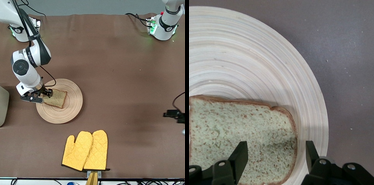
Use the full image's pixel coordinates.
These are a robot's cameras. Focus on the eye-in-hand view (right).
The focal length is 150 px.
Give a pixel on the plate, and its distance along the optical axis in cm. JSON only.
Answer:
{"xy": [239, 57], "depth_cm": 18.1}

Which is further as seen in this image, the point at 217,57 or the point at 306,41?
the point at 306,41

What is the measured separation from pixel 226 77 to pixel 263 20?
0.092m

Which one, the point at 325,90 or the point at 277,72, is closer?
the point at 277,72

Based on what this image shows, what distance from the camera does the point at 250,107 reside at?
7.11 inches

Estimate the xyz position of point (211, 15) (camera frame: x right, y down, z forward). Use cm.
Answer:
(-7.8, -8.6, 16.6)

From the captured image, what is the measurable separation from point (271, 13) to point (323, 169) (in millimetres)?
195

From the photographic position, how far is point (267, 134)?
18.1 centimetres

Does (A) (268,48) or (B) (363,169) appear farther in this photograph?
(A) (268,48)

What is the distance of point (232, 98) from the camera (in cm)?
19.7

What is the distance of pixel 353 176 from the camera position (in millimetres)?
92

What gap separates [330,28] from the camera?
20.2cm

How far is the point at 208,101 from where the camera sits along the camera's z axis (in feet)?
0.605

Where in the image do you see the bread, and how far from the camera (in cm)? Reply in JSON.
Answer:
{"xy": [239, 127], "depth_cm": 18.3}

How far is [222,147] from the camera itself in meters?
0.187

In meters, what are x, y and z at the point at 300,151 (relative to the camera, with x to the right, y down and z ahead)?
(0.023, 0.072, 0.183)

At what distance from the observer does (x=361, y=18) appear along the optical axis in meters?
0.199

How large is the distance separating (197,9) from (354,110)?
235 millimetres

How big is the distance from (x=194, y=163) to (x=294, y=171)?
12.7 cm
